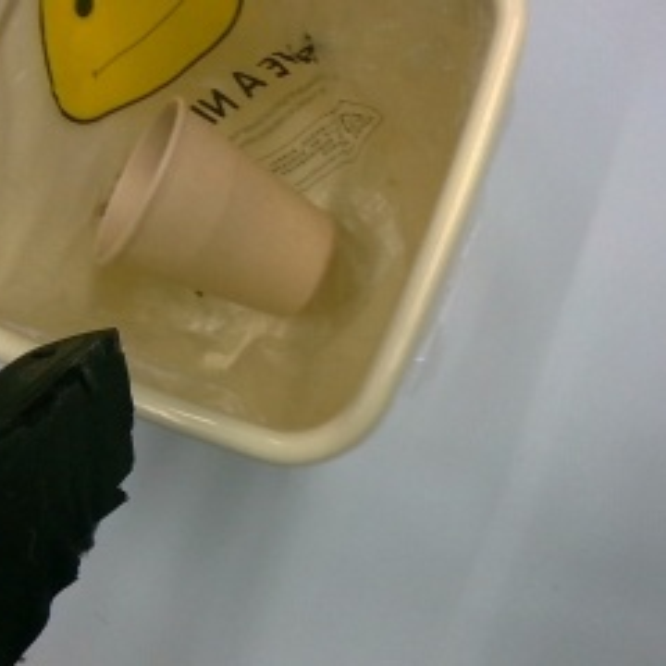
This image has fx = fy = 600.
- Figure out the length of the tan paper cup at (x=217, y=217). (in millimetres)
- 95 mm
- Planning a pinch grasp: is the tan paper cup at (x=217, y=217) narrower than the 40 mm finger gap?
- nope
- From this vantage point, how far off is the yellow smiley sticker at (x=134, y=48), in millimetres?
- 232 mm
